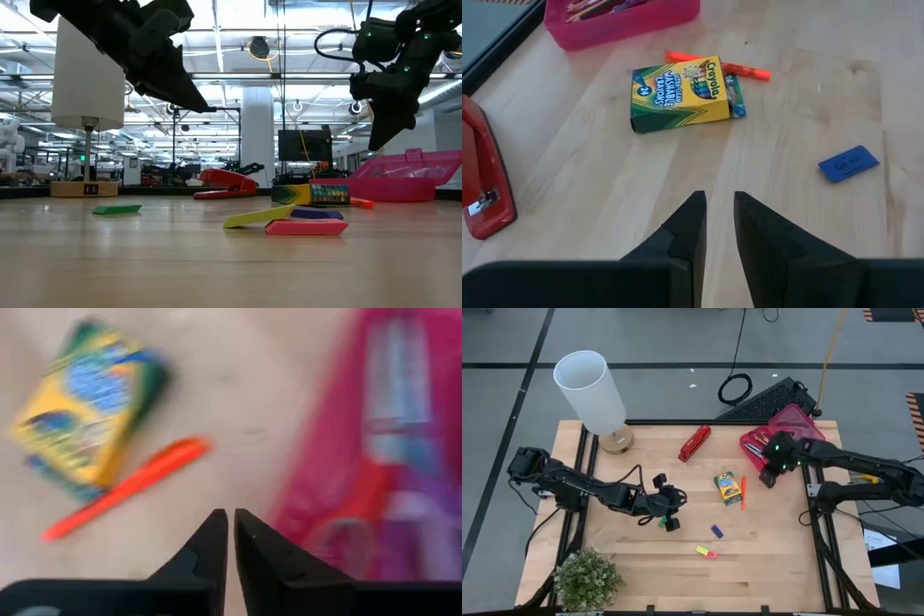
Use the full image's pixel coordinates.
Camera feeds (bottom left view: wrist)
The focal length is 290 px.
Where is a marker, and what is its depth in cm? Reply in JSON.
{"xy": [129, 486], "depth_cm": 21.2}
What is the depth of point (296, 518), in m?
0.191
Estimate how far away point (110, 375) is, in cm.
19.7
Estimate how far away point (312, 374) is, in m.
0.199
